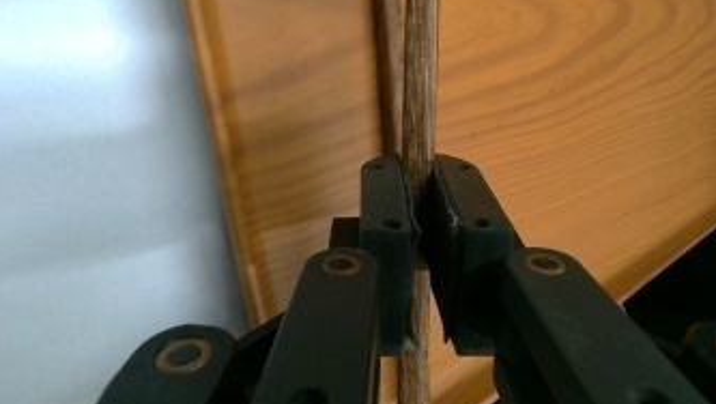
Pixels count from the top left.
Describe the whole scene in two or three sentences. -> A black two-fingered gripper is closed around a thin, brown, wood-like rod that runs up through the top of the view. Behind it is an orange-brown wooden panel with visible grain. A smooth, pale grey surface fills the left side, and there is a dark area at the lower right.
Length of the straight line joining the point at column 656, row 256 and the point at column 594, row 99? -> 10.2 cm
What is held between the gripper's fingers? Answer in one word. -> Rod
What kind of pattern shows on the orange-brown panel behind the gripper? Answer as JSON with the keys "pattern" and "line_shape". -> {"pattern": "wood grain", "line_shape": "curved"}
